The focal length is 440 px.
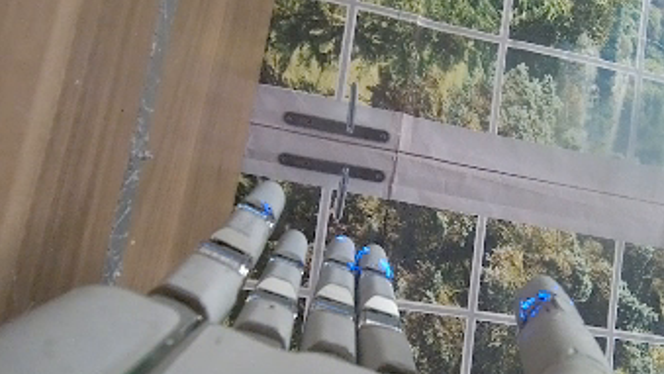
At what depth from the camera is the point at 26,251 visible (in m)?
0.18

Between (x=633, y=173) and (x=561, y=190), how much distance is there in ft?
0.35

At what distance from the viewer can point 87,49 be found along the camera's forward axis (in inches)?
8.01

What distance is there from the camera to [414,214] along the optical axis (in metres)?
0.52

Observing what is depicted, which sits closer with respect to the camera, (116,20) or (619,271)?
(116,20)

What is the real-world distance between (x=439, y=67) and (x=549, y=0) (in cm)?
17.5

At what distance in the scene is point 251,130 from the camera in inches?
20.97

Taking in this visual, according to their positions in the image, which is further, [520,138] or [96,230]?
[520,138]

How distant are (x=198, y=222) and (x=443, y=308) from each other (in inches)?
11.41

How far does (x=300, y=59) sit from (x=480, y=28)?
0.756ft

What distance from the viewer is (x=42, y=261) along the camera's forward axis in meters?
0.19

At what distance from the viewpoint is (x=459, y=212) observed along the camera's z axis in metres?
0.53

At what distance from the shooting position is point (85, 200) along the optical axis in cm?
21.6

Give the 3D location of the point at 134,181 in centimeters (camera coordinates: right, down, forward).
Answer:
(-10.5, -0.1, 26.1)

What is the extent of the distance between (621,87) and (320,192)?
16.59 inches

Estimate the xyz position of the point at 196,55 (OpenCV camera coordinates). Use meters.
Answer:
(-0.088, -0.080, 0.331)

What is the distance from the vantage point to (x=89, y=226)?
22.2 centimetres

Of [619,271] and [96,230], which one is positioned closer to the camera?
[96,230]

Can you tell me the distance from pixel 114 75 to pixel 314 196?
309 millimetres

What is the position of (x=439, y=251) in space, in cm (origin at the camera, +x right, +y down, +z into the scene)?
(13.3, 7.3, 51.6)

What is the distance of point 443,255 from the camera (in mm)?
515
